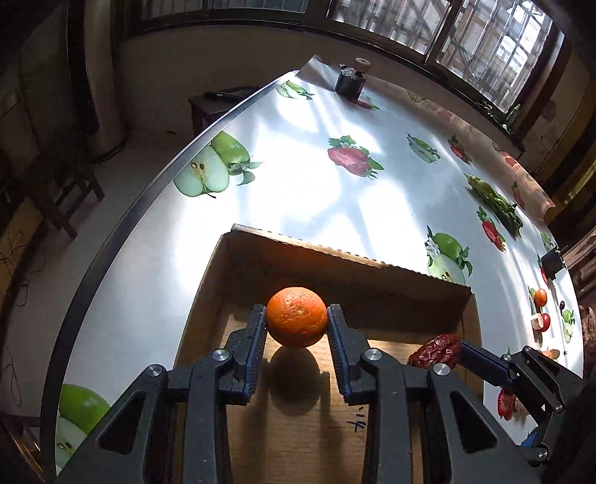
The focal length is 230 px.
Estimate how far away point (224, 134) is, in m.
0.20
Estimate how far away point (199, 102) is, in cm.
79.0
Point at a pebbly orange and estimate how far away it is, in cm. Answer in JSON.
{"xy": [296, 316], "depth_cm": 10.5}
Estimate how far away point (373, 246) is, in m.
0.20
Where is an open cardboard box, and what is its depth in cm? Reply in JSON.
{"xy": [372, 282], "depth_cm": 15.8}
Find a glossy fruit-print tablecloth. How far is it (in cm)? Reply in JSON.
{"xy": [306, 193], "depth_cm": 21.6}
